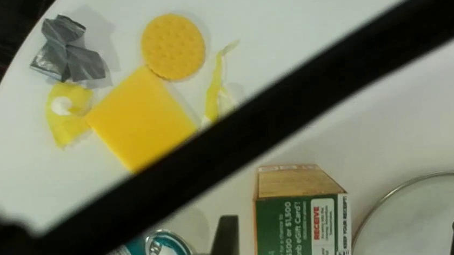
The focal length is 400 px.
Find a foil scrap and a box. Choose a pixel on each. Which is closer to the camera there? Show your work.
Foil scrap: at (69, 52), depth ≈ 28.9 cm
Box: at (294, 249), depth ≈ 20.8 cm
Depths: 20.8 < 28.9
Answer: box
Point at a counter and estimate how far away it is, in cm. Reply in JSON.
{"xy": [407, 119], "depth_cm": 31.7}
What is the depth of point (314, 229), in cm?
20.7
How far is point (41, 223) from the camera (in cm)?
33.1
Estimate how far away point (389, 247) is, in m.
0.33
